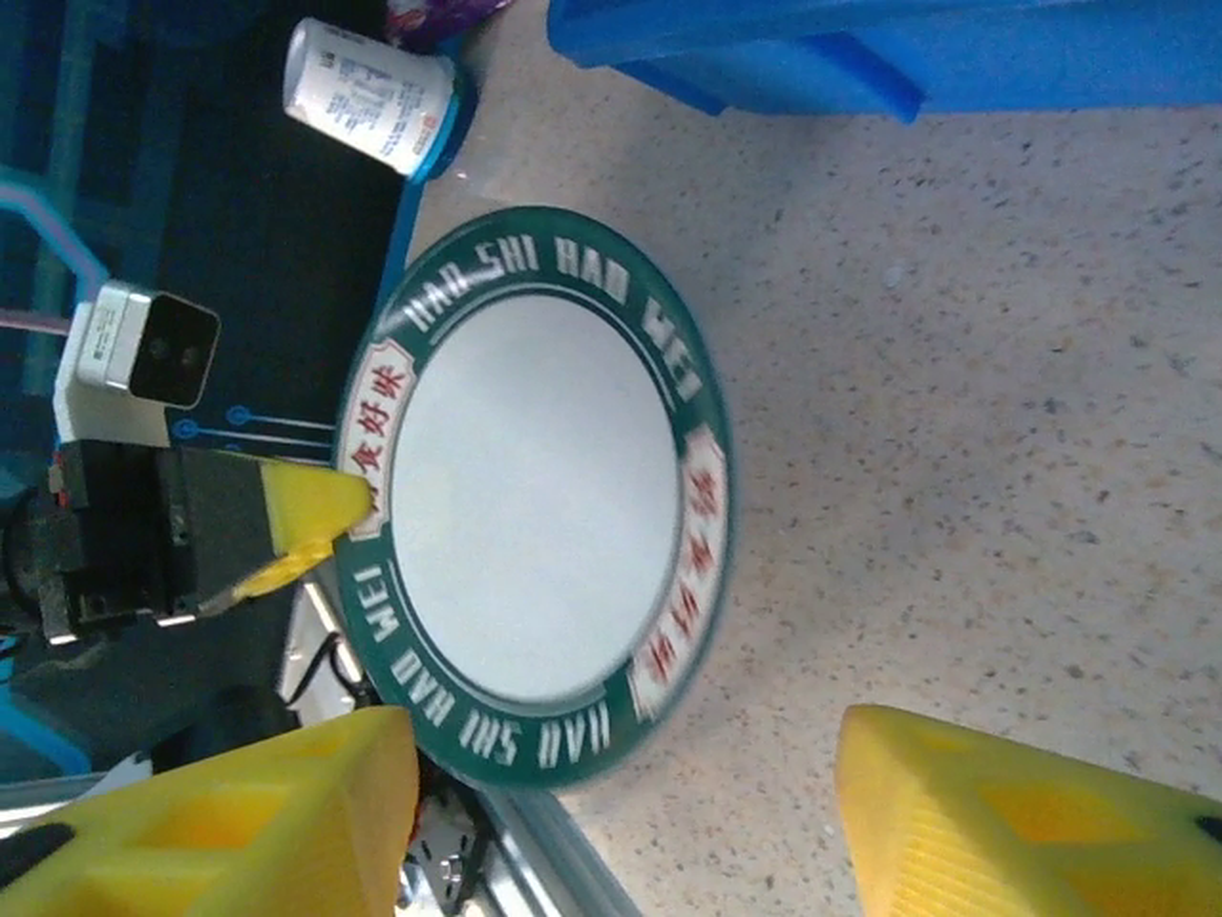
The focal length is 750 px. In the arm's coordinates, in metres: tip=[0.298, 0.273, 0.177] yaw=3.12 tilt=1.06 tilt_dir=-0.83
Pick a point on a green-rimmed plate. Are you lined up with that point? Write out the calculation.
Green-rimmed plate: at (537, 430)
Spot straight below the gripper: (1111, 682)
Offset right in the picture ≈ -0.122 m
Offset up in the picture ≈ 0.077 m
Picture right, in the arm's axes = (cos(yaw), sin(yaw)) = (cos(3.12), sin(3.12)) = (-1.000, 0.022)
Picture up, in the arm's axes = (-sin(yaw), cos(yaw)) = (-0.022, -1.000)
Move = offset right × picture right + offset up × picture up = -0.122 × (-1.000, 0.022) + 0.077 × (-0.022, -1.000) = (0.120, -0.080) m
Goal = tip + move = (0.298, 0.273) + (0.120, -0.080) = (0.418, 0.193) m
Length of the move = √(0.120² + (-0.080)²) = 0.144 m
Lined up (within 0.02 m)? 0.144 ≥ 0.02, so no
